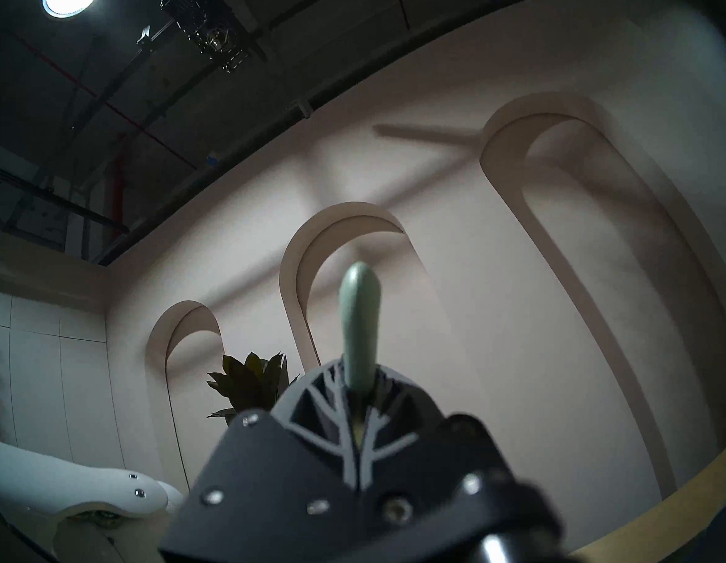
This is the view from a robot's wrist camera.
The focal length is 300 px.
Along the viewing direction, how far away is the point at x=82, y=421?
172 centimetres, roughly.
What is the depth value of the point at x=279, y=5?
I'd say 213 centimetres.
What's the depth to the point at x=440, y=50?
I'd say 184 centimetres.
depth of the point at x=223, y=170
Looks like 223 centimetres.
